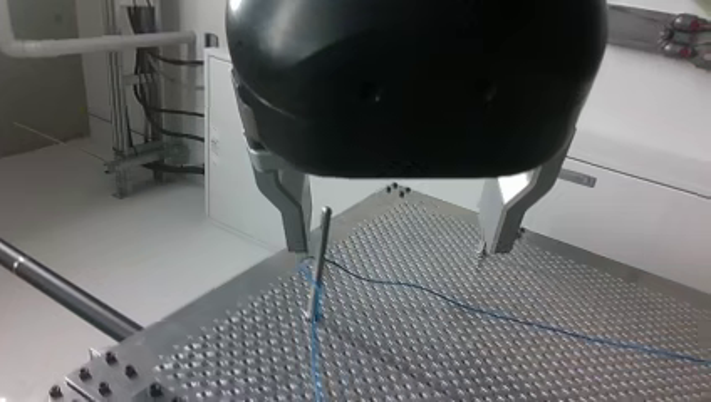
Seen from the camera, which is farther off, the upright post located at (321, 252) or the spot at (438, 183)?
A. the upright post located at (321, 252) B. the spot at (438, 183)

B

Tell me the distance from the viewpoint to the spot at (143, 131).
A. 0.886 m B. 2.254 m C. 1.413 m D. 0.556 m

B

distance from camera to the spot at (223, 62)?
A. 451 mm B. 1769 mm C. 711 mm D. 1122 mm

B

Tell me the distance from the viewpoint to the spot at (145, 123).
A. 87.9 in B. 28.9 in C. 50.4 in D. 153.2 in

A

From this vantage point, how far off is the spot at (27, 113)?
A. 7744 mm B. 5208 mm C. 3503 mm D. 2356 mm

D

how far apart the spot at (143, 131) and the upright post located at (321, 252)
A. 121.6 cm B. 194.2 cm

B

